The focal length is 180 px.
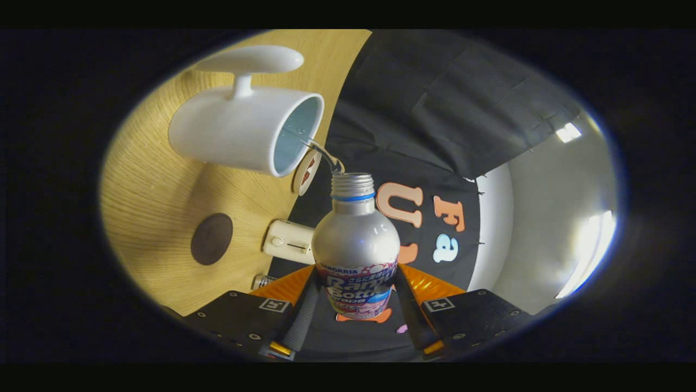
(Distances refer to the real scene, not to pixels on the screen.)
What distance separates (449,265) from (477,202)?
61.1 cm

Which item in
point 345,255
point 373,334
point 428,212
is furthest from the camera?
point 428,212

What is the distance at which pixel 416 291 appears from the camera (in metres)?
0.09

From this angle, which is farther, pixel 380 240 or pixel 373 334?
pixel 373 334

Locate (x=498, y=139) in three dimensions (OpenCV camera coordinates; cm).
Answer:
(81.6, -41.0, 68.6)

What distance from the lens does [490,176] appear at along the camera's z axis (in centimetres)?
139.5

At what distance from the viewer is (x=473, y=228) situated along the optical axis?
103.2 centimetres

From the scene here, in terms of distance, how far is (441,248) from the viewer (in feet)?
3.03

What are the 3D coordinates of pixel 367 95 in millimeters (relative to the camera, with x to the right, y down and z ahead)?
(66, -563, 672)

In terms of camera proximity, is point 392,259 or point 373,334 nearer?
point 392,259

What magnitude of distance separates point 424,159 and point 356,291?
1095 millimetres

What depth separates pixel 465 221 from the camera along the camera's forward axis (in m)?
1.03

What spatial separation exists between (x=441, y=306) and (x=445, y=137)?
1.00 meters

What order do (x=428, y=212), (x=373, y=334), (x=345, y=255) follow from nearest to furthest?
(x=345, y=255)
(x=373, y=334)
(x=428, y=212)

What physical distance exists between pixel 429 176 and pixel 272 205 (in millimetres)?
951

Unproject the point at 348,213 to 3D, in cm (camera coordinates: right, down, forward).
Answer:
(-0.4, 0.8, 11.0)

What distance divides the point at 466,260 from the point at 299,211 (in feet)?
3.48

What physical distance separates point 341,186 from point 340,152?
35.40 inches

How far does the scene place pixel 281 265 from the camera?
711 mm

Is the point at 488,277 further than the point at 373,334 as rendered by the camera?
Yes

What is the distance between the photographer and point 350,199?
0.348 feet

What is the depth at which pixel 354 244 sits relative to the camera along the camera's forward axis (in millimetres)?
103

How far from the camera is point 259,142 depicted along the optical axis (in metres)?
0.06
